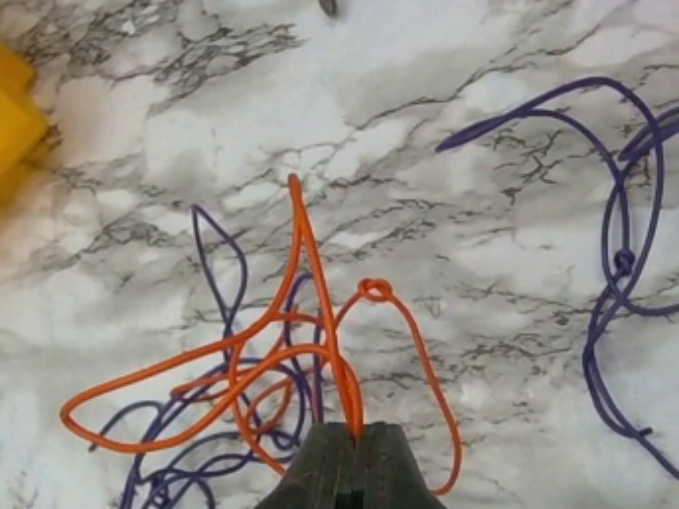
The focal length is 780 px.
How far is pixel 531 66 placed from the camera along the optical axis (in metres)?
0.252

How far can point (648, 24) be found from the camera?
0.776 ft

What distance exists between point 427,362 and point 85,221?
16.8cm

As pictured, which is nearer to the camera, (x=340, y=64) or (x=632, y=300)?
(x=632, y=300)

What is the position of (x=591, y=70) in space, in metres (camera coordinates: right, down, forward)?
(0.078, -0.057, 0.242)

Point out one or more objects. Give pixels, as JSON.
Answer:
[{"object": "orange cable", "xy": [376, 290]}]

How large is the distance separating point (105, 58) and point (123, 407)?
15.3cm

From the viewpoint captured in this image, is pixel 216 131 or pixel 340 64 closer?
pixel 340 64

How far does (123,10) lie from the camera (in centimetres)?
35.4

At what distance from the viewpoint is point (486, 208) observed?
247 mm

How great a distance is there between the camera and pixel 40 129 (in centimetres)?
32.6

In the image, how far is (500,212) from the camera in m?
0.244

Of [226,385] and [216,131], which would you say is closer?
[226,385]

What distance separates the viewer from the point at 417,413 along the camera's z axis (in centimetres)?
23.9

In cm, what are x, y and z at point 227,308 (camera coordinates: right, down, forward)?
(-4.0, 2.0, 28.6)

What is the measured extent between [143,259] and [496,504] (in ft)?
0.555

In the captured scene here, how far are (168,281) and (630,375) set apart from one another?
17.5cm

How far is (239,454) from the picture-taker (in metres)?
0.267
